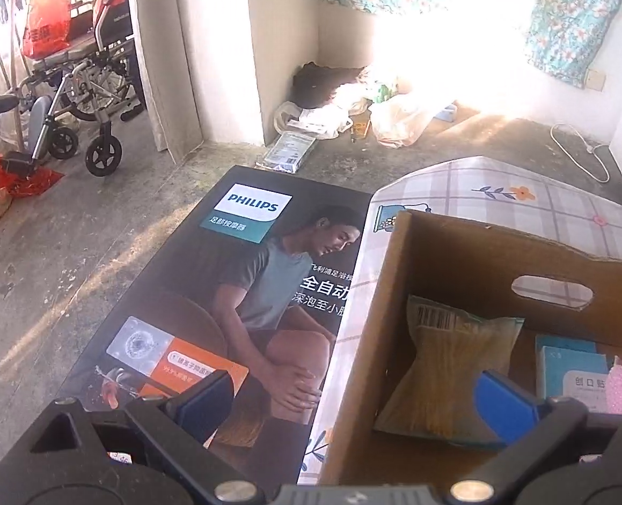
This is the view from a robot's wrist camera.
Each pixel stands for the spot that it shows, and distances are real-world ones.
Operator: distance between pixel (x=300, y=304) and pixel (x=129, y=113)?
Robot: Around 1.767 m.
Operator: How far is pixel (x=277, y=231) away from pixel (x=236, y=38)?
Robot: Roughly 0.996 m.
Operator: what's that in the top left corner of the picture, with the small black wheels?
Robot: that's a wheelchair.
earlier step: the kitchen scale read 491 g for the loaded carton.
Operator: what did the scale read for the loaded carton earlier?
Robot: it read 491 g.
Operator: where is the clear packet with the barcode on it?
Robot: it's inside the open brown cardboard box.
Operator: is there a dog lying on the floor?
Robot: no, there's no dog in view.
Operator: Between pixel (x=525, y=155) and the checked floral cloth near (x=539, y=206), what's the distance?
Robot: Best guess: 1.095 m.
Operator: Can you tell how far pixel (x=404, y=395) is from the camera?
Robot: Pixel (x=404, y=395) sits about 0.280 m away.
